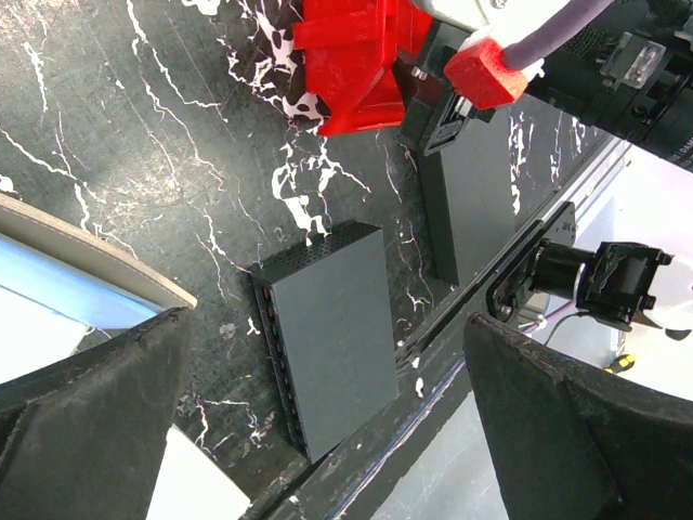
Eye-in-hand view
is the grey hose located at [549, 42] on the gripper's right side
Write 1 for yes and 0 for no.
Answer:
1
Camera distance of the grey hose located at [549, 42]? No need to be exact.
Answer:
127 mm
